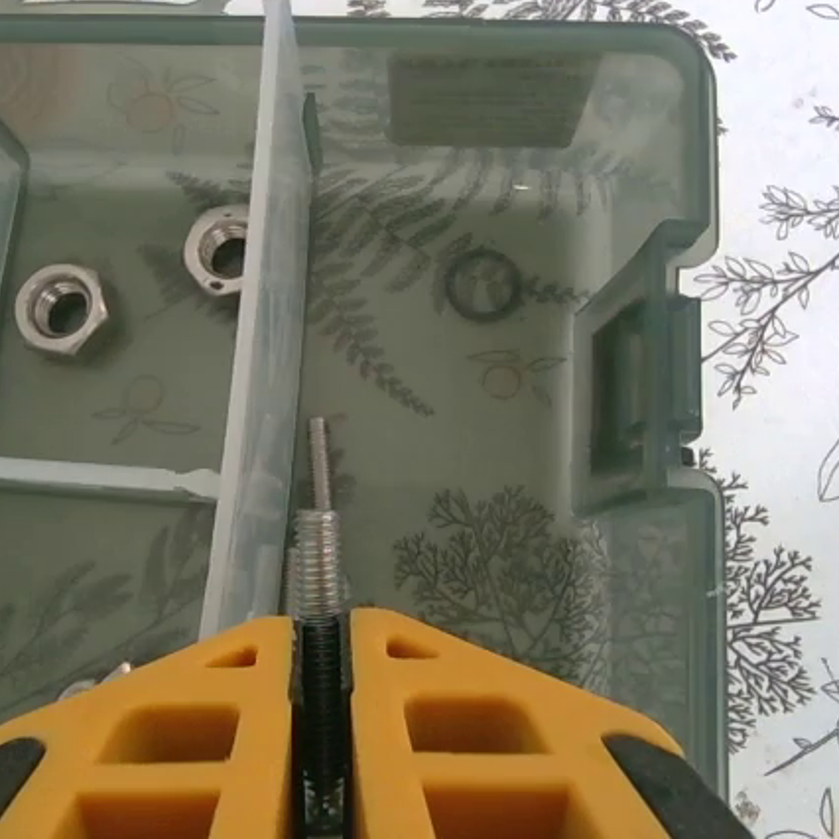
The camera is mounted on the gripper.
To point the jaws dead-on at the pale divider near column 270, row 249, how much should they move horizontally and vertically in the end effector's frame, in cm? 1cm to the left, 4cm up.
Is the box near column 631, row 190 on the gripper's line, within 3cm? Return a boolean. False
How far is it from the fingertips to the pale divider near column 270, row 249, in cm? 6cm.
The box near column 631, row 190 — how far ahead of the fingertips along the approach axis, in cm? 7cm.
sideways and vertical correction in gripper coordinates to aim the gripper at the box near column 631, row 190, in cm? 6cm to the right, 4cm up.
